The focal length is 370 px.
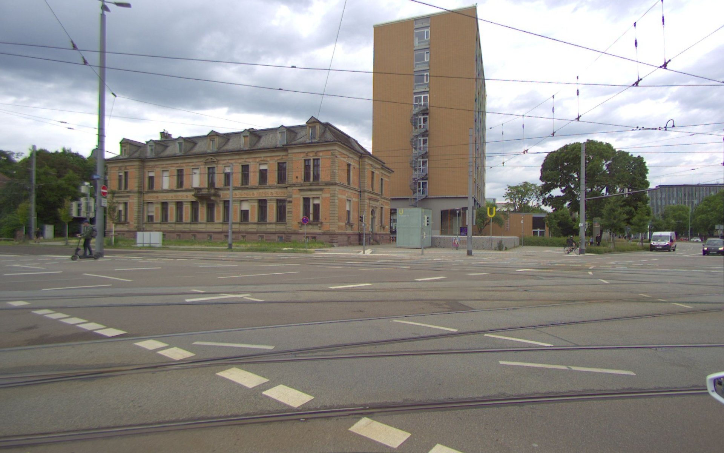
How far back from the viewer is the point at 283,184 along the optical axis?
140 feet

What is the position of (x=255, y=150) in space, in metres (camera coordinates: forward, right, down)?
(44.18, -13.03, -9.00)

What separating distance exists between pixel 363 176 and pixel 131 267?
34.7 metres

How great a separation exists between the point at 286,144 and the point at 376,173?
13.9 metres

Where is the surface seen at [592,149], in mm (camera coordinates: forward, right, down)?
(70901, 43434, -14625)

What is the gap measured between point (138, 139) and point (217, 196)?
59.7 ft

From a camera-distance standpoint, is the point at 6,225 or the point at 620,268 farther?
the point at 6,225

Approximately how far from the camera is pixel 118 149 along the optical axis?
51.5 metres

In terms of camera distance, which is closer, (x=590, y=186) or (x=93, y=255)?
(x=93, y=255)

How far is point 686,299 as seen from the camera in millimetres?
8542

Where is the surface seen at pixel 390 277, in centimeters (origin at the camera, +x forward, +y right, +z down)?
(1207, 84, 150)

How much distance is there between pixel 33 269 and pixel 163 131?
47.7 m

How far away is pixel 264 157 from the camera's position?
4383cm

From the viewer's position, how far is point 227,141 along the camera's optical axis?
47.1 metres

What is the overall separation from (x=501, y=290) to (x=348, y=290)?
392 centimetres

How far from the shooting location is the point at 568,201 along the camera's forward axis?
240ft

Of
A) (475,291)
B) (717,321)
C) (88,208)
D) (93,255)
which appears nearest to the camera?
(717,321)

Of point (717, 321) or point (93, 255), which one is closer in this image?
point (717, 321)

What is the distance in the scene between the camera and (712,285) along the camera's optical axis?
11099mm

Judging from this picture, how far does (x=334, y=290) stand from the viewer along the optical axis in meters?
9.27

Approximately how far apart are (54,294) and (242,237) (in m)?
32.7

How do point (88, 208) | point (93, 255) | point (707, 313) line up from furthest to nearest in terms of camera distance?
1. point (88, 208)
2. point (93, 255)
3. point (707, 313)

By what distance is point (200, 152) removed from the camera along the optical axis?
47.0 m
